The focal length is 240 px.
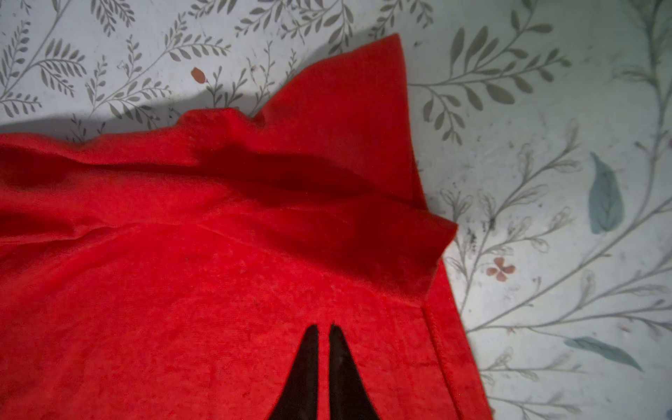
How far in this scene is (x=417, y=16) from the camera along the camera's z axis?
0.109 m

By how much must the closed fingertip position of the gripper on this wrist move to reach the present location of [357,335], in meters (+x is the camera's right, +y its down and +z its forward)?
(0.020, 0.022, 0.046)

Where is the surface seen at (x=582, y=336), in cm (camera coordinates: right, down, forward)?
(12.8, 6.1, 11.7)

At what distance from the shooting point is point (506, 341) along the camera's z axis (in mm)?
125

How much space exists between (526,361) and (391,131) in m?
0.134

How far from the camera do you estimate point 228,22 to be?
12.6 cm

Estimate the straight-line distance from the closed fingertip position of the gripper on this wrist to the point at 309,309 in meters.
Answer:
0.051

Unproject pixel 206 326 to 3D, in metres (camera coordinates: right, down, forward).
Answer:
(-0.081, 0.078, 0.161)

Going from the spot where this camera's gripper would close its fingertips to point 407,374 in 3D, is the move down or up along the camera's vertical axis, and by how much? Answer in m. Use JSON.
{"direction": "down", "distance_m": 0.042}

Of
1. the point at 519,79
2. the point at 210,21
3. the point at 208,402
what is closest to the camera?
the point at 519,79

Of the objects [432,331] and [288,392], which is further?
[432,331]

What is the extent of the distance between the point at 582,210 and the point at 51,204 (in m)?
0.277

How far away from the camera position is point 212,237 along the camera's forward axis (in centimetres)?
14.8

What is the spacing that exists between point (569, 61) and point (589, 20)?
0.015 meters

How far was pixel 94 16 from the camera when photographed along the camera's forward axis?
14.0 centimetres

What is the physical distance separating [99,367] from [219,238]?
0.158 m

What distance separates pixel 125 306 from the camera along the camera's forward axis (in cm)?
17.2

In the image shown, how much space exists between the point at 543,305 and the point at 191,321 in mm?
209

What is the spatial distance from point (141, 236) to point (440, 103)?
0.640ft

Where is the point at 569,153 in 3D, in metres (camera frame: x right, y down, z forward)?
(0.110, -0.022, 0.106)

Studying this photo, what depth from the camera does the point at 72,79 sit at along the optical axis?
150 millimetres

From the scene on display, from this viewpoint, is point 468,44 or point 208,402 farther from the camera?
point 208,402

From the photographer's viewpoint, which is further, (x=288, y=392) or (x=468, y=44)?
(x=468, y=44)

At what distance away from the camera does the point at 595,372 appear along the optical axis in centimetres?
11.9

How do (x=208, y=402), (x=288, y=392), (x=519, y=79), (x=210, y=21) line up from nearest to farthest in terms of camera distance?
(x=288, y=392), (x=519, y=79), (x=210, y=21), (x=208, y=402)

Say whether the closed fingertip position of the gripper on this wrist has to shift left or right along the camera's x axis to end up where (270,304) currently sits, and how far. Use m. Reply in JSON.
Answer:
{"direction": "left", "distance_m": 0.034}

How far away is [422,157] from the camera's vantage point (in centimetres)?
11.8
